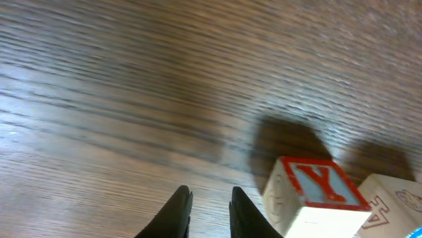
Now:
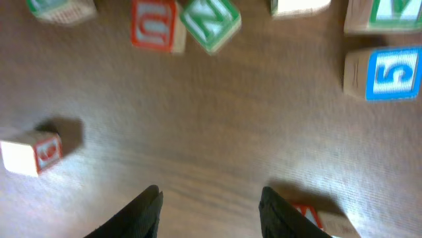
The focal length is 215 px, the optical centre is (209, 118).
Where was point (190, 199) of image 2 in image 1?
[139, 161]
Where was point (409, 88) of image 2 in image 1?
out of view
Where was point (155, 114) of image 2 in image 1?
out of view
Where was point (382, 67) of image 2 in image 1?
out of view
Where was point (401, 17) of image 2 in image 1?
out of view
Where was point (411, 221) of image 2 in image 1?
out of view
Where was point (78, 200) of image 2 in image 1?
out of view
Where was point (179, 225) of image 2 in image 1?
[121, 205]
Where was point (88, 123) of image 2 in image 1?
out of view
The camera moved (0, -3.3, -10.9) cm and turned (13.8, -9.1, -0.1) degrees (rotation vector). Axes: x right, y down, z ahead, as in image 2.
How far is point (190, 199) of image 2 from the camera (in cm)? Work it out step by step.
Match in image 1: (139, 161)
Lens distortion: small
Without the rotation = (139, 161) rotated by (-13.8, 9.1, 0.1) degrees = (171, 216)
Disparity in x = 171 - 190 = -19 px
Pixels from centre = 171 - 209 = -38 px
Depth = (focal length * move right - pixels from centre * move ahead) / disparity = (215 * 0 - (-38) * (-10.9)) / (-19) = (0 - 414.2) / (-19) = -414.2 / (-19) = 21.8 cm
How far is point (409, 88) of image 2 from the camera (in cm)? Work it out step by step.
Match in image 1: out of view, so can't triangulate
Depth by eye: about 13.1 cm
